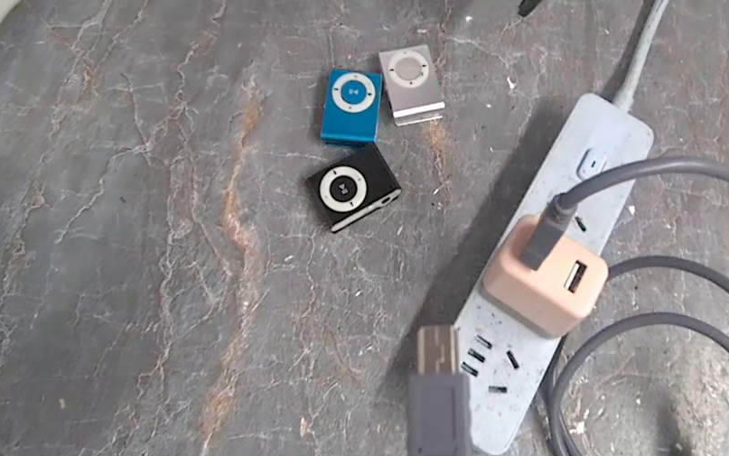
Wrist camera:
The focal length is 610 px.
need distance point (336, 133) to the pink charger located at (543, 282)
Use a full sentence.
The Euclidean distance from point (336, 133) to the pink charger located at (543, 282) measures 13.8 cm.
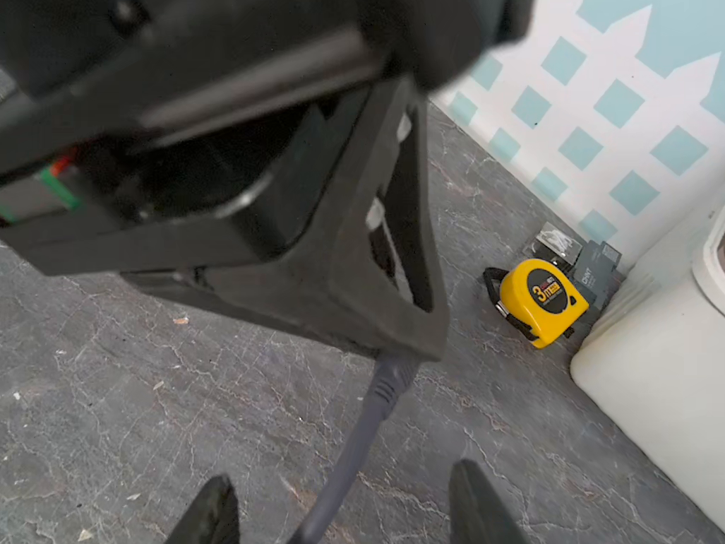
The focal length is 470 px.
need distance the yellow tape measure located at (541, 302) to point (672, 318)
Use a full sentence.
The Euclidean distance from the yellow tape measure located at (541, 302) to point (672, 318) measures 9.0 cm.
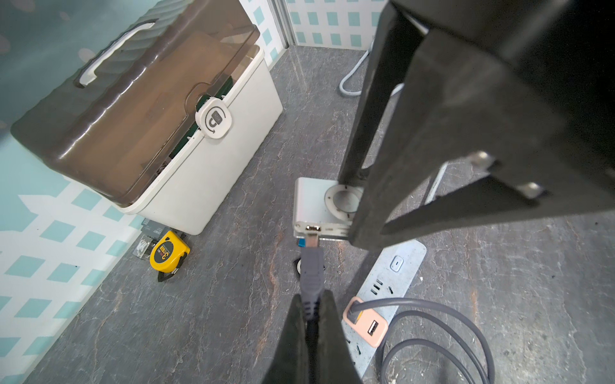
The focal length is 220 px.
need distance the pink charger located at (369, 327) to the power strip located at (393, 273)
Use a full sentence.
The Euclidean distance from the pink charger located at (369, 327) to the power strip located at (393, 273) measures 7.7 cm.
